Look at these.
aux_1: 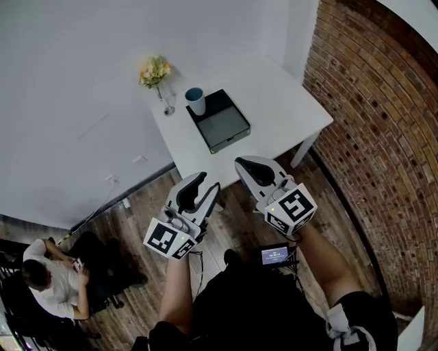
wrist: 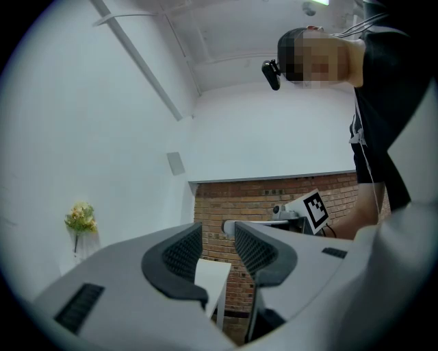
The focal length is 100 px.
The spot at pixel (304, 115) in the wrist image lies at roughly 0.900 m from the camera.
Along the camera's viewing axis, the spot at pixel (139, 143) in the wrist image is 0.616 m out.
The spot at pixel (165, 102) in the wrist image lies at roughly 0.844 m from the camera.
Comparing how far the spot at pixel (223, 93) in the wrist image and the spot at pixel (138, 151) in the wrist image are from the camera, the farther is the spot at pixel (223, 93) in the wrist image.
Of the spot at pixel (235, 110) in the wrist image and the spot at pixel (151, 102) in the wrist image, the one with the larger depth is the spot at pixel (235, 110) in the wrist image.
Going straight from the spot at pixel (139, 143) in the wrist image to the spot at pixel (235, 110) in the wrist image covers 1.090 m.
